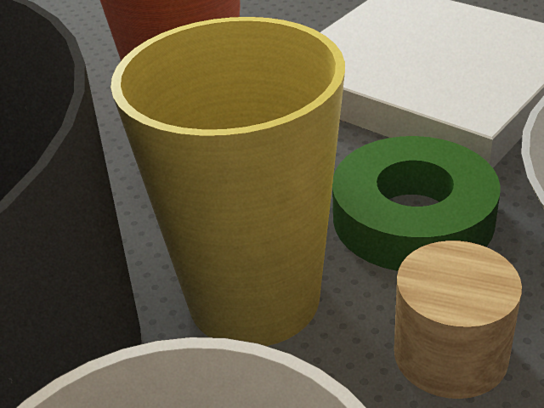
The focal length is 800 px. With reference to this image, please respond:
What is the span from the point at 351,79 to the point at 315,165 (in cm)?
16.6

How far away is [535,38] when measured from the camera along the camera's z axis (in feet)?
1.395

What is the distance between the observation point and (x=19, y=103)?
31.1 centimetres

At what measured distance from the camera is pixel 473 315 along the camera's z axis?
0.838 feet

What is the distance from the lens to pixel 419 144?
36.0 cm

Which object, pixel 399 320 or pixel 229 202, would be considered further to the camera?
pixel 399 320

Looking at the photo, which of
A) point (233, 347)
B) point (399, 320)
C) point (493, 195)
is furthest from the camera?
point (493, 195)

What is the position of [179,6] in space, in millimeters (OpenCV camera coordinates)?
(-40, -85, 345)

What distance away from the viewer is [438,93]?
39.0cm

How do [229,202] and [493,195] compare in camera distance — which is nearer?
[229,202]

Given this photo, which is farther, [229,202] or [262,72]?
[262,72]

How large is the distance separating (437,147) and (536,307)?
8.7 cm

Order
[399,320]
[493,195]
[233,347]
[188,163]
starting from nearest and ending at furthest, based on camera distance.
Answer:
[233,347] → [188,163] → [399,320] → [493,195]

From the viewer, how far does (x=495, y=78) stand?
15.62 inches

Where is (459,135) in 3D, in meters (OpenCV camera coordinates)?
(0.086, -0.031, 0.369)

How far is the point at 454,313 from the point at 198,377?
4.24 inches

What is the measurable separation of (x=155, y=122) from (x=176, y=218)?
3.8cm

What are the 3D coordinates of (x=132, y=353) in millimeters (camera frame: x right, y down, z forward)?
(-30, 32, 175)

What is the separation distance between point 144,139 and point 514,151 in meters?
0.210

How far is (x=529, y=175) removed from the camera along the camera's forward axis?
0.300m

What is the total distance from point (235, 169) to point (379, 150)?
5.37 inches

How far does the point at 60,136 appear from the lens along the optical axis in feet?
0.682

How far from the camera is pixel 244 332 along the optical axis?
29.2 centimetres
